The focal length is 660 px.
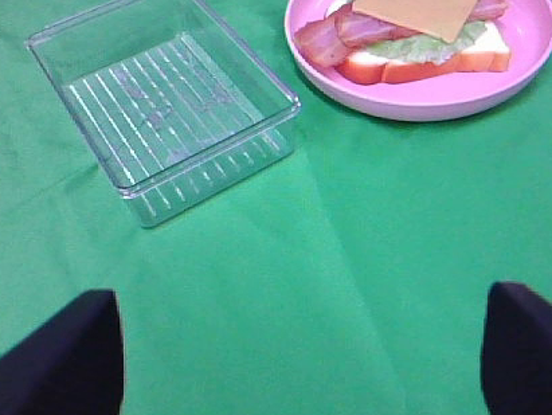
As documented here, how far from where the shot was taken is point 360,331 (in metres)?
0.391

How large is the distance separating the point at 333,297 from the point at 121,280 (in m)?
0.134

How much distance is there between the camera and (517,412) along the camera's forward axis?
10.7 cm

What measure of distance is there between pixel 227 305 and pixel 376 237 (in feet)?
0.342

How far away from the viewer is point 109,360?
11.5 cm

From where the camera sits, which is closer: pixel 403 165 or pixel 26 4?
pixel 403 165

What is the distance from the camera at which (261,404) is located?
372mm

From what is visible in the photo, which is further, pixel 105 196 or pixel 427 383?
pixel 105 196

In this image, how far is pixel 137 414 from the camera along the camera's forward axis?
37.5cm

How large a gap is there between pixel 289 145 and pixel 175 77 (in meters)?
0.130

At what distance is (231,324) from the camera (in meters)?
0.401

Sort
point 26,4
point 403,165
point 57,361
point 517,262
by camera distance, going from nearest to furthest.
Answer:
point 57,361 → point 517,262 → point 403,165 → point 26,4

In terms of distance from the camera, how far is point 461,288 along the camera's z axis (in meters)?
0.401

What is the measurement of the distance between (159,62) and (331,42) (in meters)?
0.149

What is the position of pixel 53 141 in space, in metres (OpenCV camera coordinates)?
(-0.168, -0.050, 0.506)

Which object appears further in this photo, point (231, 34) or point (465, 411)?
point (231, 34)

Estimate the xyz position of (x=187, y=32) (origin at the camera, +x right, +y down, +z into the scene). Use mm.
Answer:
(-76, -150, 563)

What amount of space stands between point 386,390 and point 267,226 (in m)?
0.130

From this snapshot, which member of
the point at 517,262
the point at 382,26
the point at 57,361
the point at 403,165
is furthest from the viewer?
the point at 382,26

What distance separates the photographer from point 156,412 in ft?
1.230

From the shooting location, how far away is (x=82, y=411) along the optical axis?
104 mm

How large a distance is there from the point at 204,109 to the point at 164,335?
18.6 centimetres

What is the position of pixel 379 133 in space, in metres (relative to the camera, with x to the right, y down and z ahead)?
(0.076, -0.054, 0.480)
